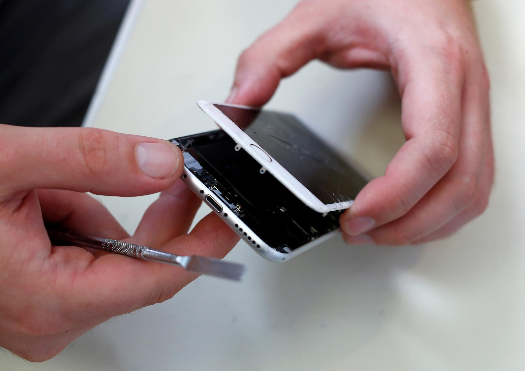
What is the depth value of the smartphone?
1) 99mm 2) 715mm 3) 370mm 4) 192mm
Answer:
4)
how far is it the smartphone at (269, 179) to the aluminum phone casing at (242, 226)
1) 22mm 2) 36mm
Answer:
2)
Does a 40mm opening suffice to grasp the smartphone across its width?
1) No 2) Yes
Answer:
1)
